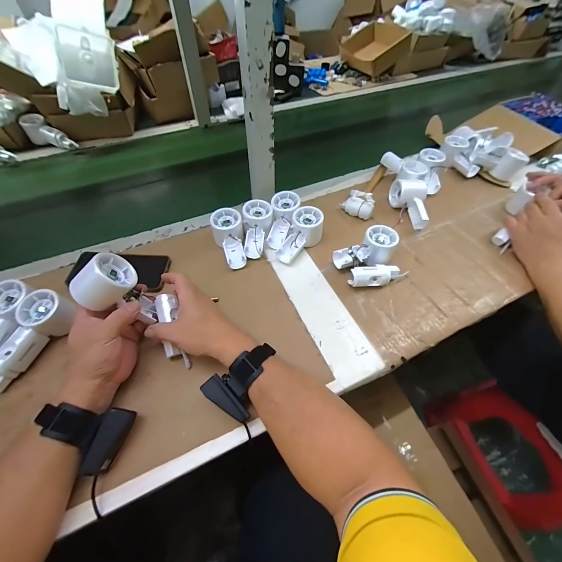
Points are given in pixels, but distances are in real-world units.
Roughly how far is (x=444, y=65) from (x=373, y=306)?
1.401 m

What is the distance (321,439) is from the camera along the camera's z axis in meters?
0.292

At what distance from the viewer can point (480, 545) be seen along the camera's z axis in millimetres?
491

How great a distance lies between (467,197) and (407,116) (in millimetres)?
874

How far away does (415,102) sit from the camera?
4.093 feet

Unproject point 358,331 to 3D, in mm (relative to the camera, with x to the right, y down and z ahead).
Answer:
(126, 83, 442)

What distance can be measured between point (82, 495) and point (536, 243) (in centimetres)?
79.3

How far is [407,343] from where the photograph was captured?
16.79 inches

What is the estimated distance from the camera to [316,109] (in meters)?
1.051

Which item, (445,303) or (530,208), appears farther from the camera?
(530,208)

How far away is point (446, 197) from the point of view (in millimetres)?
641

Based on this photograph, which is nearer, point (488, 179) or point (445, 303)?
point (445, 303)

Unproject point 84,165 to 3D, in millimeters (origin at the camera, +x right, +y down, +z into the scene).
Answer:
(-617, -364, 845)

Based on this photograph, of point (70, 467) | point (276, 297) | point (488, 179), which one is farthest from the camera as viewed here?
point (488, 179)

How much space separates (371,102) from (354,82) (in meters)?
0.104

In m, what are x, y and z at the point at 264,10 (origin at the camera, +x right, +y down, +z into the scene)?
(-0.022, -0.355, 0.356)

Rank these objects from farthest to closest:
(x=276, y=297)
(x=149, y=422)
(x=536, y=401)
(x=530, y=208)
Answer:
1. (x=536, y=401)
2. (x=530, y=208)
3. (x=276, y=297)
4. (x=149, y=422)

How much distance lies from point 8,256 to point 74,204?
239 mm

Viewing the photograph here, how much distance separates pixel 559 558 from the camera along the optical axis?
32.58 inches

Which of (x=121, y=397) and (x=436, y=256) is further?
(x=436, y=256)

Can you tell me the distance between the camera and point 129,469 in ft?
1.119

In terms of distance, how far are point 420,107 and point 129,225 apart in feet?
4.578

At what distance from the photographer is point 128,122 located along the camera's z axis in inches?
31.08
